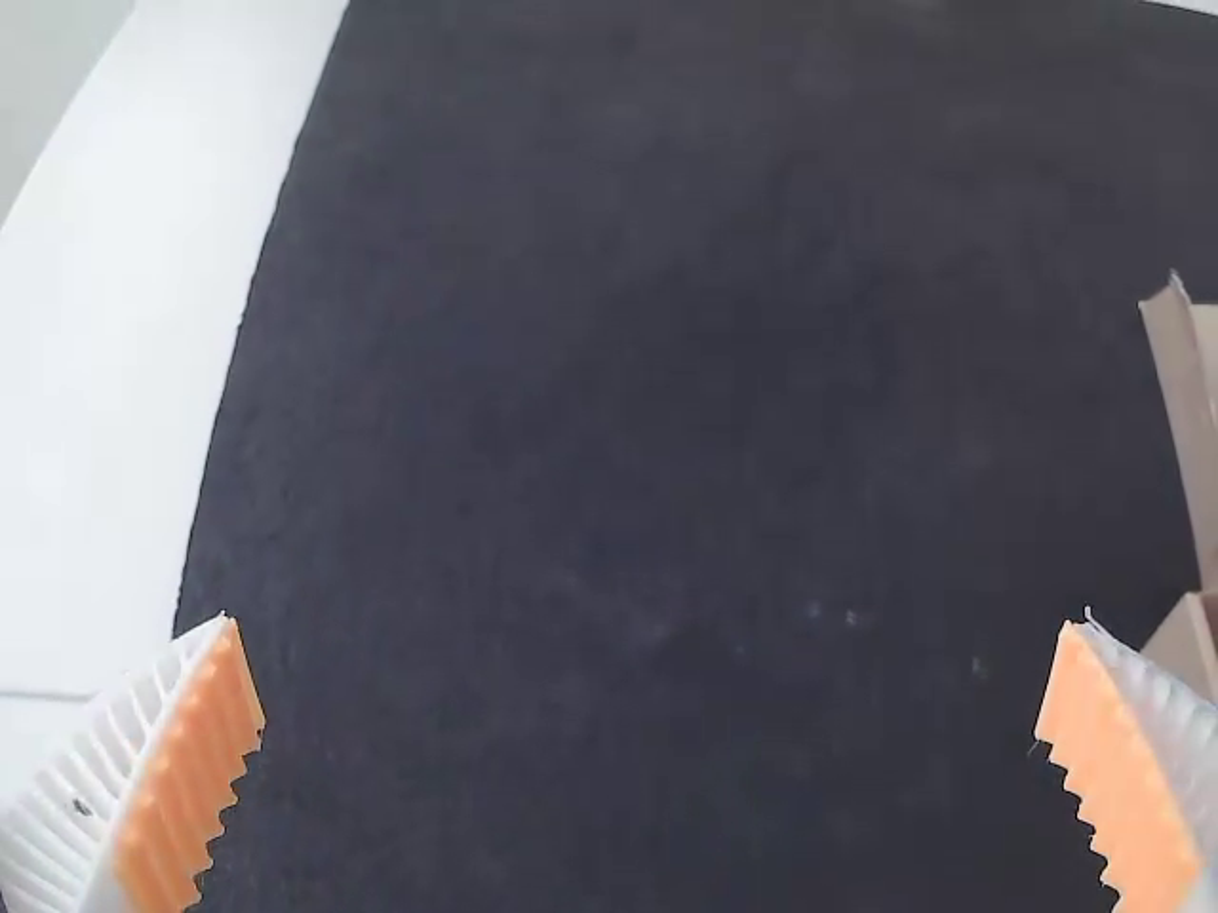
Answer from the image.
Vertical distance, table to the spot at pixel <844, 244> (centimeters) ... 0
